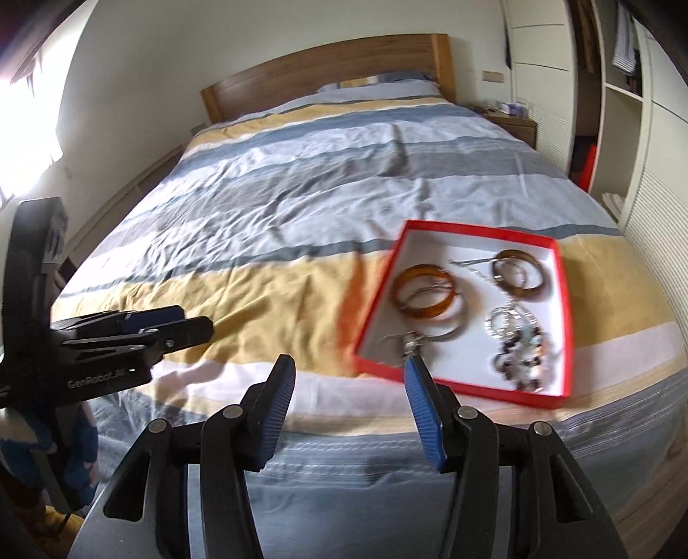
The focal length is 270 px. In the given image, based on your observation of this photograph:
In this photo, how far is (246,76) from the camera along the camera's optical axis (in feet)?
4.446

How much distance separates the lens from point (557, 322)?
0.223 m

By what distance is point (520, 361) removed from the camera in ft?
0.714

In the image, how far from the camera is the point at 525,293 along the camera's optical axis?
257mm

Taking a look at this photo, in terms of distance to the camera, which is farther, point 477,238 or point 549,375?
point 477,238

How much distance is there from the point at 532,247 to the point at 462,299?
125mm

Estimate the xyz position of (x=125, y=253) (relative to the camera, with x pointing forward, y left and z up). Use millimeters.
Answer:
(576, 671, 119)

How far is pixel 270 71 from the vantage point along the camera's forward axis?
1.338 m

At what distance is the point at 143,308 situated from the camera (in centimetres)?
38.6

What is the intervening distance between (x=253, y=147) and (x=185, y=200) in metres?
0.444

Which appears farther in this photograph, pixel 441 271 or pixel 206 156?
pixel 206 156

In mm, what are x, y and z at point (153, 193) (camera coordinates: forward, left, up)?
(988, 981, 500)

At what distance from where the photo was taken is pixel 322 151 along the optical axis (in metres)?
0.703

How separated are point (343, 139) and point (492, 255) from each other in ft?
2.227

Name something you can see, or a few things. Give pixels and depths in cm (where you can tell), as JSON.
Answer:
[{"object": "striped duvet", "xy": [258, 293], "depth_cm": 35.4}, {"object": "dark beaded bracelet", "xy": [522, 365]}]

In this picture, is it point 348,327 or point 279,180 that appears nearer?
point 348,327

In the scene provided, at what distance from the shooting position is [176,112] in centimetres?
151.5

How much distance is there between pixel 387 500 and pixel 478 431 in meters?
0.132
